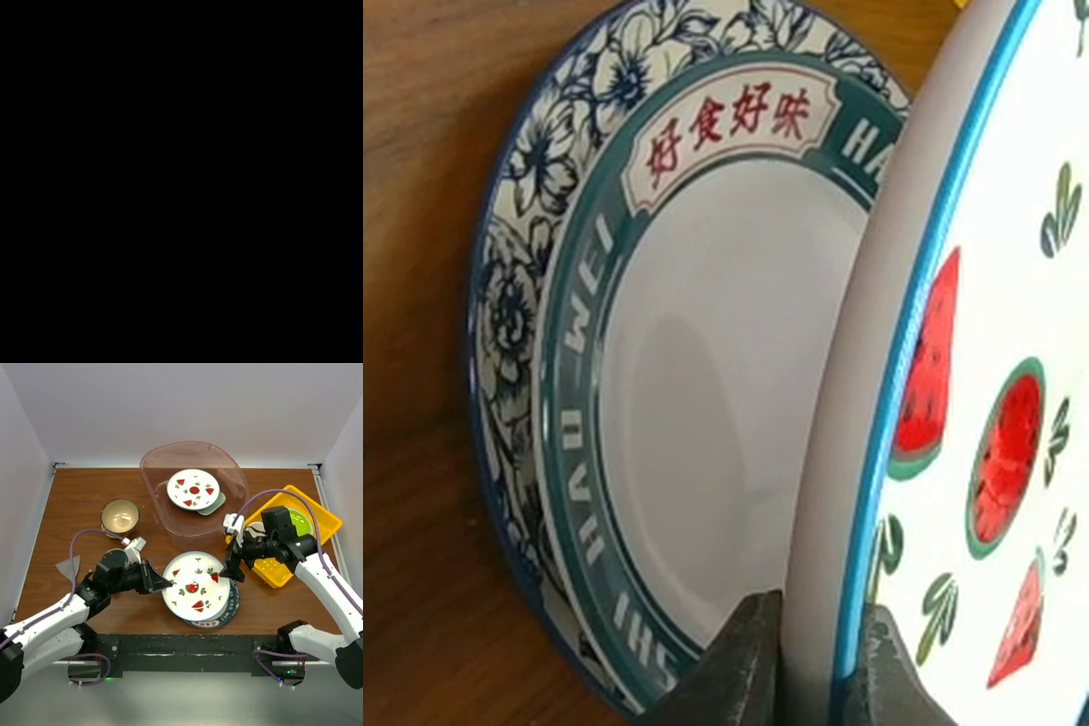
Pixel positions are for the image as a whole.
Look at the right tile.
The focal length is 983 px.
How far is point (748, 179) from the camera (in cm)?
26.9
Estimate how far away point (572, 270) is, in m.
0.208
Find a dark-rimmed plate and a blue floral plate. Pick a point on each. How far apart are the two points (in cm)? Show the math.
Dark-rimmed plate: pixel (713, 350), depth ~ 26.4 cm
Blue floral plate: pixel (519, 275), depth ~ 20.6 cm
Offset in the image plane ~ 3.3 cm
Depth offset = 26.4 - 20.6 = 5.8 cm
Total distance = sqrt(offset in the image plane**2 + depth offset**2) = sqrt(3.3**2 + 5.8**2) = 6.7 cm
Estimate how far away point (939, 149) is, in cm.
10.8
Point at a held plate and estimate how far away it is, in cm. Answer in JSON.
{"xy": [1039, 327], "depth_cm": 19.5}
